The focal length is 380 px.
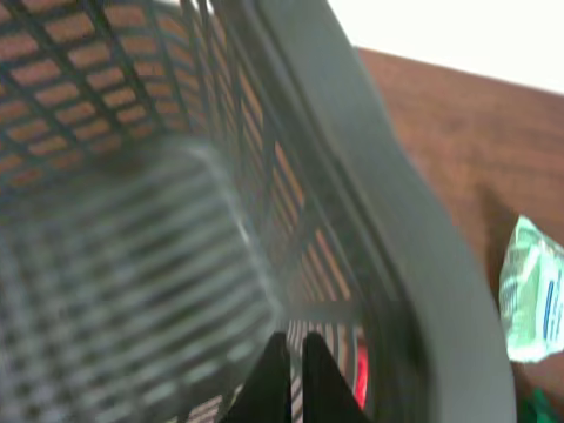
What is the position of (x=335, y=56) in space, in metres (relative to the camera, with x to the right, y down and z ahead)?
(0.014, -0.041, 0.100)

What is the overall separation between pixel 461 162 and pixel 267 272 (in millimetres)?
232

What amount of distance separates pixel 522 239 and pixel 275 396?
1.086 feet

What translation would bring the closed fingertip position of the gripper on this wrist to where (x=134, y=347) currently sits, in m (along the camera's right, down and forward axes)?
(-0.122, 0.074, 0.214)

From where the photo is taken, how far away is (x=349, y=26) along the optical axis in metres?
0.401

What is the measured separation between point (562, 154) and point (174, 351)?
0.432 metres

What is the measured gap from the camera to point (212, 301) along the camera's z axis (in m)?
0.324

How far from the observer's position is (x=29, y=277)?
33.5 centimetres

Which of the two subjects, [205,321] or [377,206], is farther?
[205,321]

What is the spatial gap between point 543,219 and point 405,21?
24.3cm

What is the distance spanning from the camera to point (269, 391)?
0.214 feet

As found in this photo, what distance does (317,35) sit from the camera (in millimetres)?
101

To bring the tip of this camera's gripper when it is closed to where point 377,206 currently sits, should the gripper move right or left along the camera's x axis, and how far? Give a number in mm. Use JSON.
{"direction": "right", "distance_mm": 19}

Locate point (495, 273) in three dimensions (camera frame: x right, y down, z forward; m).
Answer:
(0.207, 0.060, 0.359)

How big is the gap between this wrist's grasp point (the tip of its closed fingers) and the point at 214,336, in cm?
24.1

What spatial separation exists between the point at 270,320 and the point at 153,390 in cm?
10.6

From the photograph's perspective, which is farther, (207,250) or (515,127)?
(515,127)

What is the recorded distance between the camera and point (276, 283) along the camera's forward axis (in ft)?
1.044

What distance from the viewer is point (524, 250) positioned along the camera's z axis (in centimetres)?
31.9

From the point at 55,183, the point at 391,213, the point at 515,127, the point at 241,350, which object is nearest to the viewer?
the point at 391,213

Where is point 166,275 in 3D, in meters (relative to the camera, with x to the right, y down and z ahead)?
(-0.098, 0.055, 0.329)

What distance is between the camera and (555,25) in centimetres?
33.4

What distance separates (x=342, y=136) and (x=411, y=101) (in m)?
0.352

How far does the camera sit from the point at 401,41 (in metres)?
0.402

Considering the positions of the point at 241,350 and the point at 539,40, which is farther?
the point at 539,40

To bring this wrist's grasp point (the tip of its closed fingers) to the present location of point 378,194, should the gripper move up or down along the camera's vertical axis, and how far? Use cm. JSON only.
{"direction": "up", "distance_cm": 3.9}

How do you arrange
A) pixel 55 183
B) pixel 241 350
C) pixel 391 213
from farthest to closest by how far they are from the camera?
pixel 55 183, pixel 241 350, pixel 391 213
